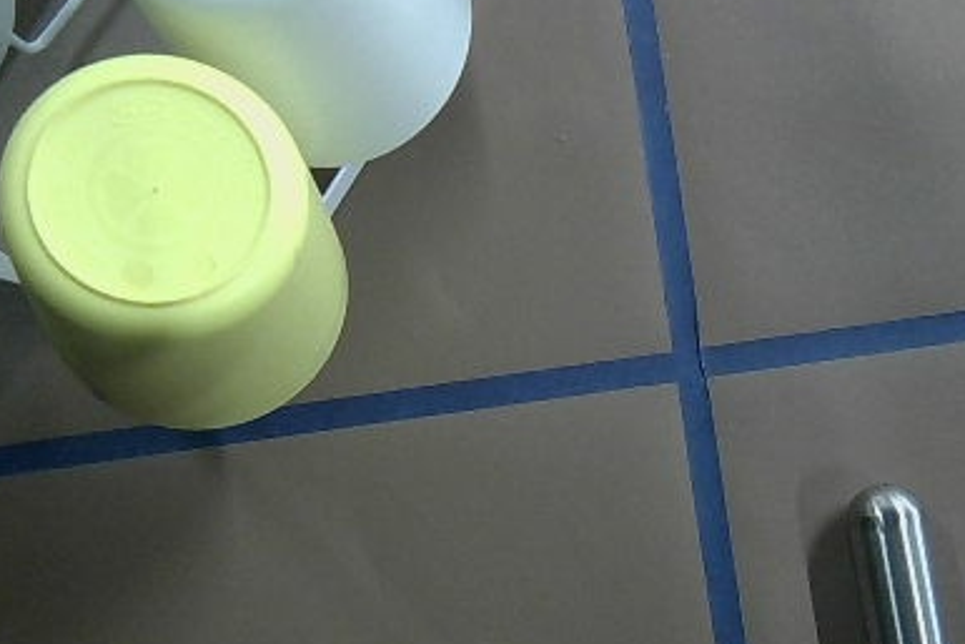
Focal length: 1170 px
Prompt: Horizontally speaking, is the metal rod at (888,524) between the cup at (164,219) and the left edge of the image?
Response: No

Prompt: Suppose we store range-from-camera for the metal rod at (888,524) and the cup at (164,219). Which gets the minimum of the two ranges, the metal rod at (888,524) or the cup at (164,219)?
Response: The cup

Prompt: If paint floods the photo upward from the bottom, does the metal rod at (888,524) stay clear of it longer than the cup at (164,219)?
Response: No

Prompt: Suppose this picture is shown in a mirrored, selfie-style preview. Does the cup at (164,219) appear on the left or right side of the metal rod at (888,524)?
Response: Right

Prompt: Raising the minimum range of a depth filter until one of the cup at (164,219) or the metal rod at (888,524) is dropped, which goes first?
Response: The cup

